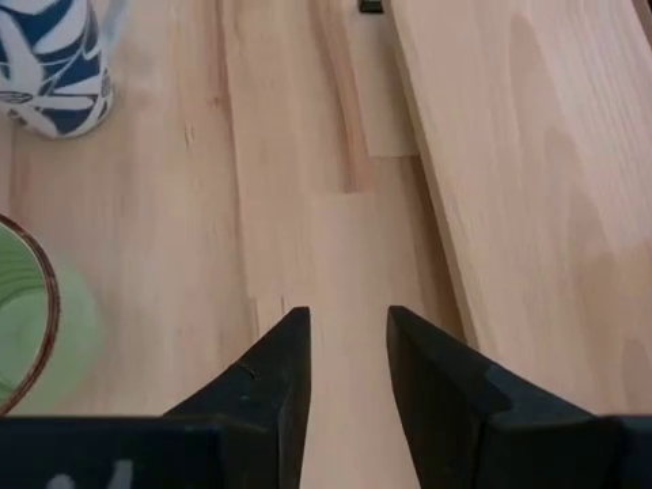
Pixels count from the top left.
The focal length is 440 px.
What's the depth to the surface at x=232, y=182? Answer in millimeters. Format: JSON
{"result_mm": 290}
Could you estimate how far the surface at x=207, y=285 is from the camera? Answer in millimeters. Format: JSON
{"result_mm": 267}
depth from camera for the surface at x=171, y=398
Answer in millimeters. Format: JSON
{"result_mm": 246}
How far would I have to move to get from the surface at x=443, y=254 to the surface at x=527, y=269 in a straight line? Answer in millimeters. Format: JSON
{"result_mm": 57}
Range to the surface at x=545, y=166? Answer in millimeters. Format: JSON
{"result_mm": 286}
